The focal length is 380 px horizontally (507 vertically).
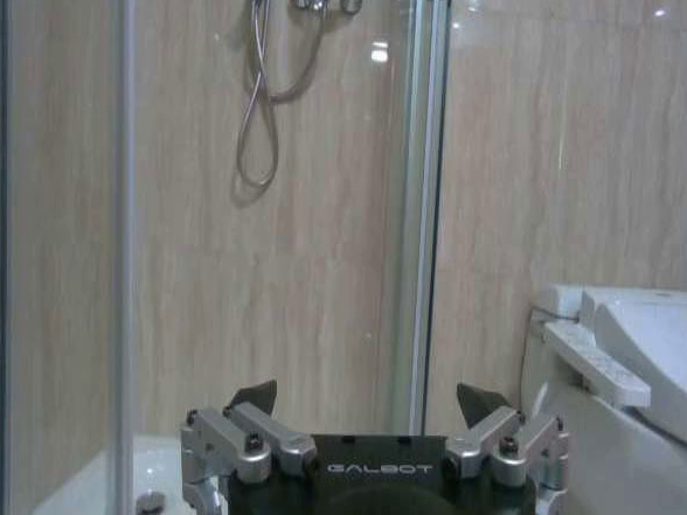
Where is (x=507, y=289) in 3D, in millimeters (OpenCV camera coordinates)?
(506, 73, 1155)

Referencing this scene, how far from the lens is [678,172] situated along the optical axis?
45.73 inches

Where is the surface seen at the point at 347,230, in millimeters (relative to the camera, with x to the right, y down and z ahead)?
(14, -60, 1135)

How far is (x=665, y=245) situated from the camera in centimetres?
116.3

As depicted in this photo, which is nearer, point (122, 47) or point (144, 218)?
point (122, 47)

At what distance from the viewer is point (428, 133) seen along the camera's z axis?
732 mm

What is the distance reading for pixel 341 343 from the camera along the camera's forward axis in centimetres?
113.4

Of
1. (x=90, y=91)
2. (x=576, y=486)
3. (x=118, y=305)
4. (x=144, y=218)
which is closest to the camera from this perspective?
(x=118, y=305)

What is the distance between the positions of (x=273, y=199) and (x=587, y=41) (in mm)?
1020

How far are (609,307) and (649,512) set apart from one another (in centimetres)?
31.6

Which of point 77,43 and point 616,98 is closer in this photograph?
point 77,43

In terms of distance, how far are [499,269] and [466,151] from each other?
288 millimetres

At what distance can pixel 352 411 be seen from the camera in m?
1.135

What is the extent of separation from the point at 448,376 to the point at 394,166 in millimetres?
506

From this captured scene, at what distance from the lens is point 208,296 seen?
1.123 m

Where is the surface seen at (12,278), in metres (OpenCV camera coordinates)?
(-0.310, 0.015, 0.359)

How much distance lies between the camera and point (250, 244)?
1128mm

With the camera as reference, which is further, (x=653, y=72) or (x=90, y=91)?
(x=653, y=72)

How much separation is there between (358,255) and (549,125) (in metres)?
0.660

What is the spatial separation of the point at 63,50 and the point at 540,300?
130.3 cm

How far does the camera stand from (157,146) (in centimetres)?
111.7

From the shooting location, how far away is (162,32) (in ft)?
3.672

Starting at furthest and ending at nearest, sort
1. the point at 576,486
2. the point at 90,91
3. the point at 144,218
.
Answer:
1. the point at 144,218
2. the point at 90,91
3. the point at 576,486
